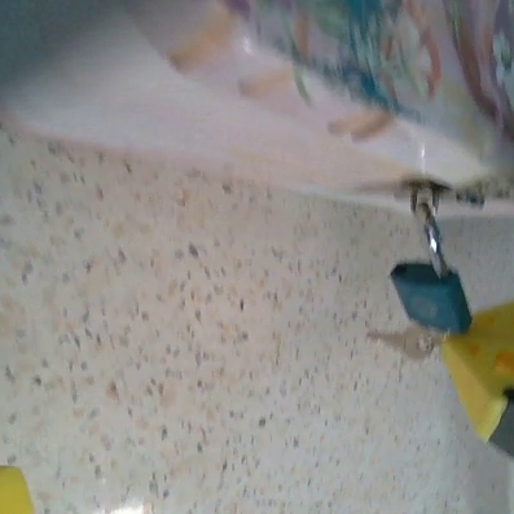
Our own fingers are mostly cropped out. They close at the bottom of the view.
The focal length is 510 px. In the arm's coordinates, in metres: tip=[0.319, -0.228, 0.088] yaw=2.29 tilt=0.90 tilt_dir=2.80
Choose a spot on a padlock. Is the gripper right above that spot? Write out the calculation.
Padlock: pixel (434, 295)
Where the gripper would land: (81, 414)
Offset right in the picture ≈ 0.096 m
Offset up in the picture ≈ 0.033 m
Picture right, in the arm's axes = (cos(yaw), sin(yaw)) = (cos(2.29), sin(2.29)) = (-0.659, 0.752)
Picture up, in the arm's axes = (-sin(yaw), cos(yaw)) = (-0.752, -0.659)
Move = offset right × picture right + offset up × picture up = 0.096 × (-0.659, 0.752) + 0.033 × (-0.752, -0.659) = (-0.088, 0.050) m
Goal = tip + move = (0.319, -0.228) + (-0.088, 0.050) = (0.231, -0.178) m
Length of the move = √((-0.088)² + 0.050²) = 0.101 m
Lined up (within 0.02 m)? 0.101 ≥ 0.02, so no
